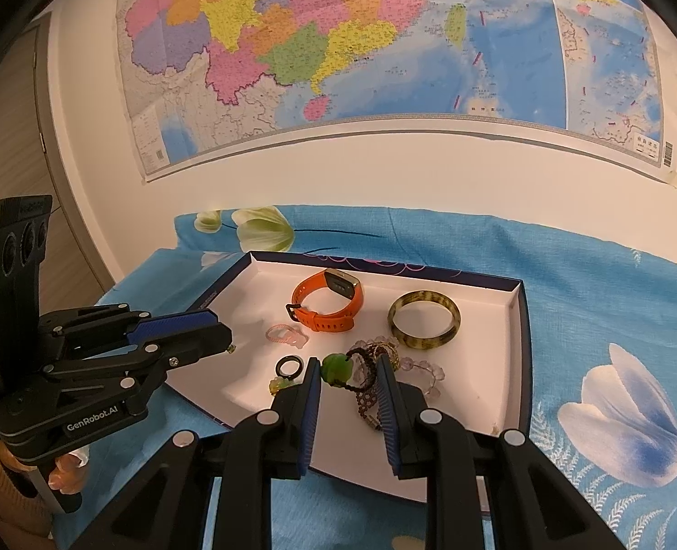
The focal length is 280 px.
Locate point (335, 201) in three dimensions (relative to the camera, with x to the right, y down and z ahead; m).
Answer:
(-0.004, -0.097, 0.360)

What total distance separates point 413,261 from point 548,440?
0.239m

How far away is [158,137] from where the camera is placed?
433 millimetres

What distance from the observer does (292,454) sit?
66mm

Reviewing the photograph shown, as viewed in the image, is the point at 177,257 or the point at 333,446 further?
the point at 177,257

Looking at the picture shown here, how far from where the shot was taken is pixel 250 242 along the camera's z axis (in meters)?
0.443

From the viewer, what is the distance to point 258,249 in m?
0.441

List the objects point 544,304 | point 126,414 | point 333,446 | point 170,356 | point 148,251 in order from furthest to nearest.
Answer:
1. point 148,251
2. point 544,304
3. point 333,446
4. point 170,356
5. point 126,414

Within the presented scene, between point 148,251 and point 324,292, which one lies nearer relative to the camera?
point 324,292

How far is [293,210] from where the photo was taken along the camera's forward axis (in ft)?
1.250

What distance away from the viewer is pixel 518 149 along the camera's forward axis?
0.220m

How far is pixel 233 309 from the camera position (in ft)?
0.942

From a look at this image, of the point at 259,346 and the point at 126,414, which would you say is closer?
the point at 126,414

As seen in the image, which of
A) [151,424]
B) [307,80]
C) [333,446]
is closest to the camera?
[333,446]

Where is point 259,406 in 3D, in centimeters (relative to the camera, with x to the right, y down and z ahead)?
(-6.0, 9.8, 18.7)

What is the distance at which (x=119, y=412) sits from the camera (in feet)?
0.248

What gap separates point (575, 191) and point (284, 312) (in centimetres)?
33.5

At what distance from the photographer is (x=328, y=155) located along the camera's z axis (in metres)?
0.326

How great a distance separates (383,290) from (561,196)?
0.736ft

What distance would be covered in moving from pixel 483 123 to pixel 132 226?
0.953 metres

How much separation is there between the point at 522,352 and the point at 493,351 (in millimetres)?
29

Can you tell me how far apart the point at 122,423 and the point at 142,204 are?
739 millimetres

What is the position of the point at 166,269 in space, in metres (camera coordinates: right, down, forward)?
(-0.294, -0.015, 0.413)
